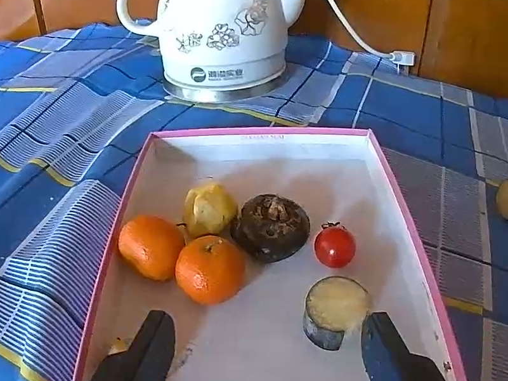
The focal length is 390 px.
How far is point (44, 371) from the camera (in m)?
0.17
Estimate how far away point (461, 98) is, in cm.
45.5
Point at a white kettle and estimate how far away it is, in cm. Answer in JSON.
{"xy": [225, 11], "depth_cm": 35.4}
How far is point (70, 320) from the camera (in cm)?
20.2
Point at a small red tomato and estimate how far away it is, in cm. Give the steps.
Position in the image: (334, 244)
Edges: (317, 234), (353, 258)
Span in pixels = √((353 − 317)² + (258 − 234)²) = 43 px
Actual span ≈ 2.7 cm
Distance = focal length × actual span / span in pixels = 390 × 2.7 / 43 = 24.5 cm
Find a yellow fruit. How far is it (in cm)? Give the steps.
Position in the image: (211, 209)
Edges: (183, 212), (237, 205)
Span in pixels = √((237 − 183)² + (212 − 205)²) = 54 px
Actual span ≈ 3.6 cm
Distance = focal length × actual span / span in pixels = 390 × 3.6 / 54 = 26.0 cm
